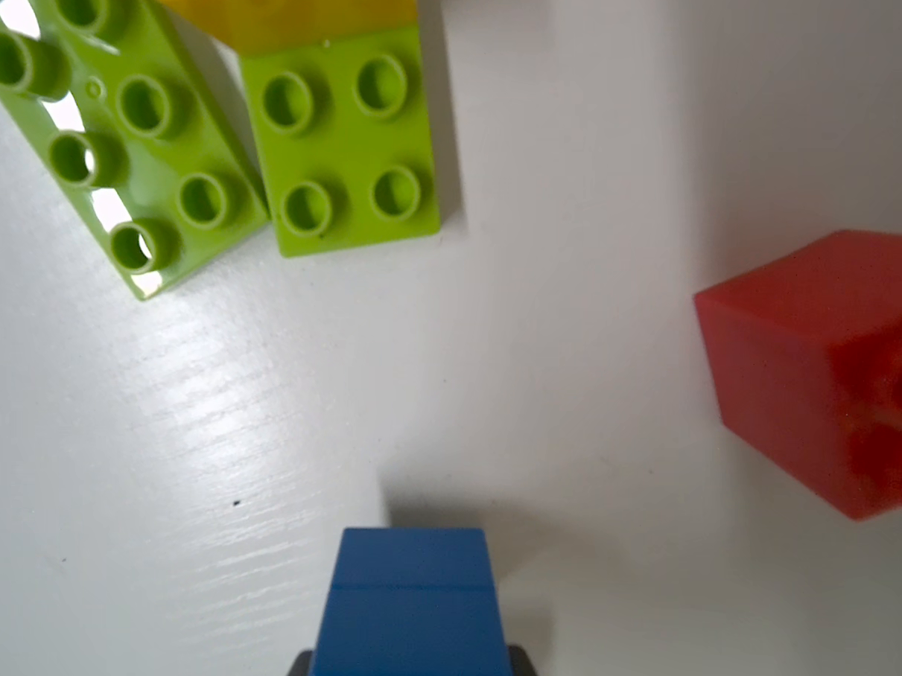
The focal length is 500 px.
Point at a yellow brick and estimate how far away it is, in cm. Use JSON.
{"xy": [266, 6], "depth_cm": 6.8}
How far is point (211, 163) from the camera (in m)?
0.093
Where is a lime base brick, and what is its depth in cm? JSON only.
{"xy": [335, 96], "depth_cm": 8.9}
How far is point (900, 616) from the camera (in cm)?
14.1
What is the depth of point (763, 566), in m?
0.134
